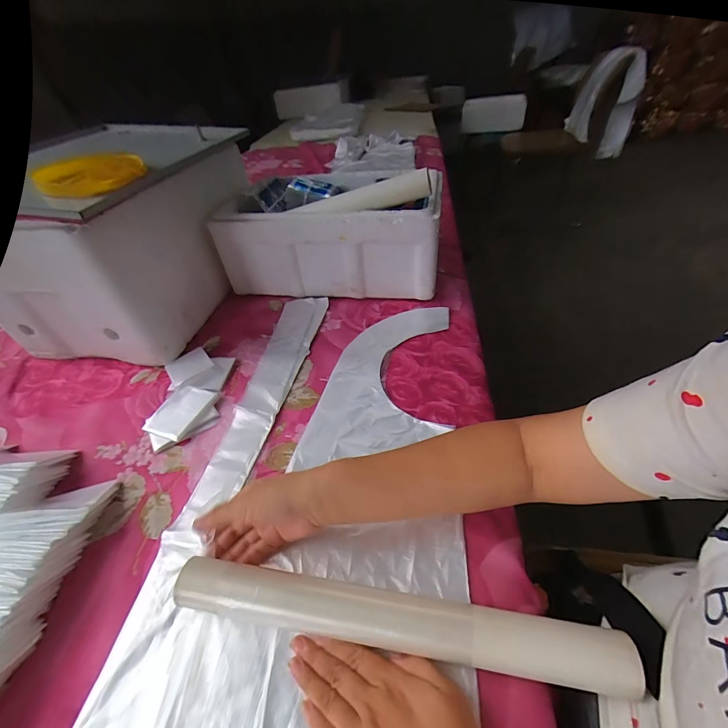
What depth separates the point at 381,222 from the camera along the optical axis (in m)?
0.53

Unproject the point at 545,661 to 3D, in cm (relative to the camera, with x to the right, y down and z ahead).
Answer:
(13.2, 21.6, 25.1)

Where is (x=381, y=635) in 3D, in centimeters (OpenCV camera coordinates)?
(1.4, 21.3, 27.0)

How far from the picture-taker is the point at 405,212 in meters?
0.53

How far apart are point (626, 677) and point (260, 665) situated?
27.2cm

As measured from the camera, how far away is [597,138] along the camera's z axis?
7.160ft

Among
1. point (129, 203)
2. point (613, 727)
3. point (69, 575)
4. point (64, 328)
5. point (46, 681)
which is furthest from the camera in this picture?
point (64, 328)

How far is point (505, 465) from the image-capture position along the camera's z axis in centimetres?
30.3

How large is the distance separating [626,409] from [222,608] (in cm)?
35.2

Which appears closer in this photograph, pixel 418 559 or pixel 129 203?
pixel 418 559

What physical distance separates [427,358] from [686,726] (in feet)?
1.32

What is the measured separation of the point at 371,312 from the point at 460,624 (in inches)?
18.06

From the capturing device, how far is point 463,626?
10.51 inches

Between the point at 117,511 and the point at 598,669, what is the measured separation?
0.47 meters

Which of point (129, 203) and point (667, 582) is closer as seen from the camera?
point (667, 582)

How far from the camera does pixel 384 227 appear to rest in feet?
1.75

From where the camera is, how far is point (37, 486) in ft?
1.27

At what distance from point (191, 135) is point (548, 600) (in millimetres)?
880

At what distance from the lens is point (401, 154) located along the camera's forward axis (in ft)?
4.49

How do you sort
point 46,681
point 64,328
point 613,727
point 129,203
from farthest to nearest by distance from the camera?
point 64,328 > point 129,203 > point 46,681 > point 613,727

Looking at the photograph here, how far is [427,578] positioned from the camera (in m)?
0.32

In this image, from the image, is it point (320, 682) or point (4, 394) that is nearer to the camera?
point (320, 682)

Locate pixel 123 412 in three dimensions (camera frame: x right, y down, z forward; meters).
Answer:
(-0.343, 0.069, 0.492)
